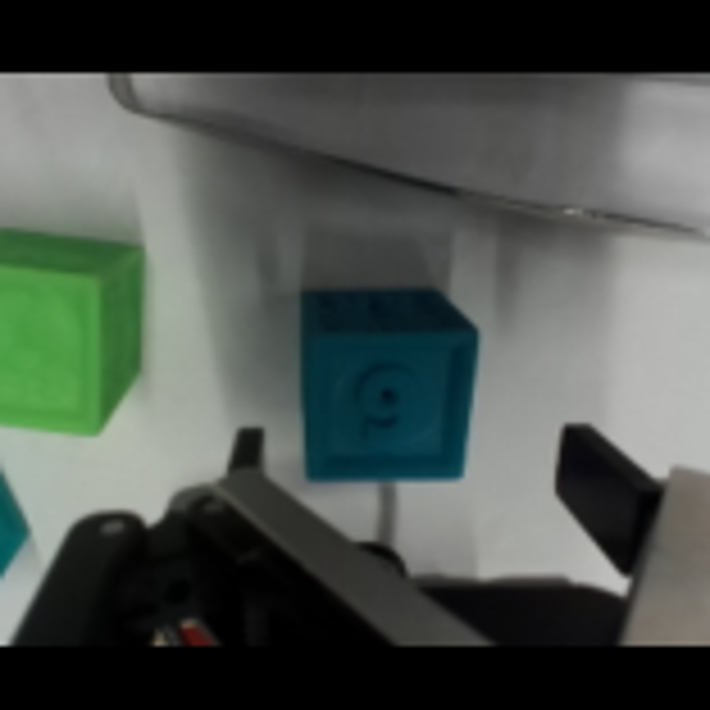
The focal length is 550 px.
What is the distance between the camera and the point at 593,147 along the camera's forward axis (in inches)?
8.27

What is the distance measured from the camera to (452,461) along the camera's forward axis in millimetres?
190

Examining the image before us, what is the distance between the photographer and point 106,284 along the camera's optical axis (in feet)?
0.542

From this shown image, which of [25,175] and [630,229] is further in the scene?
[630,229]

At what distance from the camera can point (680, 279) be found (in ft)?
0.758

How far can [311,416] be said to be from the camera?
0.592 feet

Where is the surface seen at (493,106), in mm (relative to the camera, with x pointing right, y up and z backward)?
(48, 88, -201)

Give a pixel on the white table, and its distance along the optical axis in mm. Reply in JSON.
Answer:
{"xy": [202, 216], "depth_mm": 203}

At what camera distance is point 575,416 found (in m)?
0.248

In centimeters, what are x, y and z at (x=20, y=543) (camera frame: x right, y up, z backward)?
(-15.1, -8.6, -23.4)

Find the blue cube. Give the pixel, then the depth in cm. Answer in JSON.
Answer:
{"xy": [384, 384], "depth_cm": 17.8}

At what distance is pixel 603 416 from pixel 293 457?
135 mm

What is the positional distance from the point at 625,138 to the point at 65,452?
0.255m

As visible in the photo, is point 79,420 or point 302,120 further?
point 302,120

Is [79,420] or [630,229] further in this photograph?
[630,229]

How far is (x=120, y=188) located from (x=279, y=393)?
10.0cm

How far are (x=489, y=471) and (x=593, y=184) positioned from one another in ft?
0.410

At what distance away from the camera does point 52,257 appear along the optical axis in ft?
0.566

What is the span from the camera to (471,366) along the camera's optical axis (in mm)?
178

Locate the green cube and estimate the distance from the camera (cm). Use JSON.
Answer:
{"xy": [29, 329], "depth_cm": 16.3}
